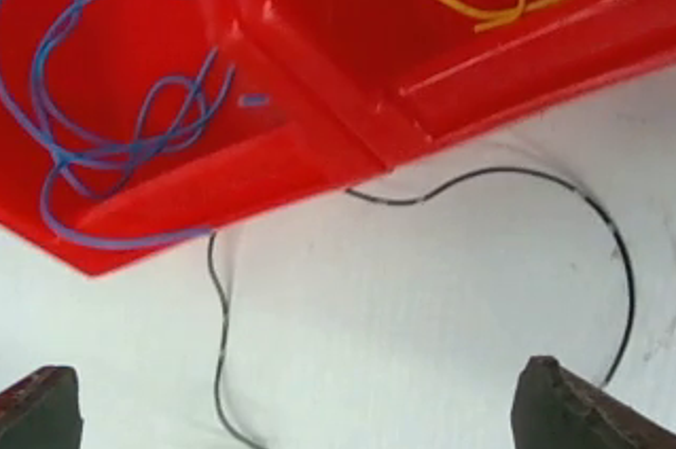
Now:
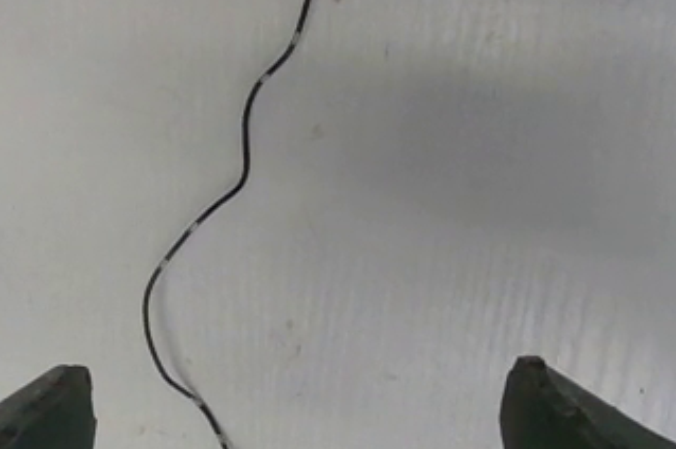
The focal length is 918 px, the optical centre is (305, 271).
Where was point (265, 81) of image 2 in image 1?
hidden
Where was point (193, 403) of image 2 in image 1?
out of view
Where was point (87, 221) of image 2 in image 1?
out of view
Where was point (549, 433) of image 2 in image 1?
on the gripper
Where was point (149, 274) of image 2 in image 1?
out of view
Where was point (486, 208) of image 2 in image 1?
out of view
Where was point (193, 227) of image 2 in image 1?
out of view
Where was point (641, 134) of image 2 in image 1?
out of view
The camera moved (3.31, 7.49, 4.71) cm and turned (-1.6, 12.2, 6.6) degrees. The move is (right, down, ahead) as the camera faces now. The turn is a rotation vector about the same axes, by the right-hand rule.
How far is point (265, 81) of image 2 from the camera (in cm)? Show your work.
In image 1: hidden, so can't triangulate
Estimated depth: about 23.2 cm
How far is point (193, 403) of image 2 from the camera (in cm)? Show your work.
In image 1: out of view, so can't triangulate
Estimated depth: about 26.4 cm
